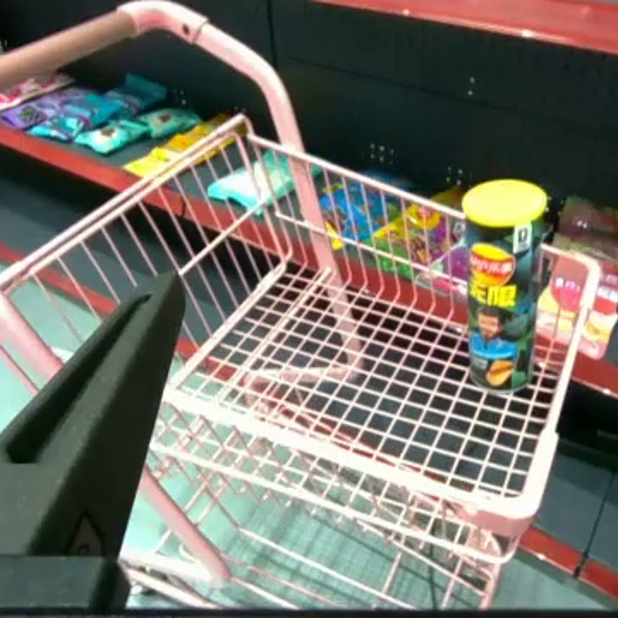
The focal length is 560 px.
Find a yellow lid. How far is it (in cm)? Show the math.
Location: (503, 203)
Opposite edges: (464, 208), (546, 198)
Size in pixels = sqrt((546 - 464)^2 + (208 - 198)^2) = 83 px
Physical size: about 6.8 cm
Distance = focal length * physical size / size in pixels = 560 * 6.8 / 83 = 45.9 cm
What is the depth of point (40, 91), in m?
1.34
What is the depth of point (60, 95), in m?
1.32
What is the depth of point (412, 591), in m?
0.99
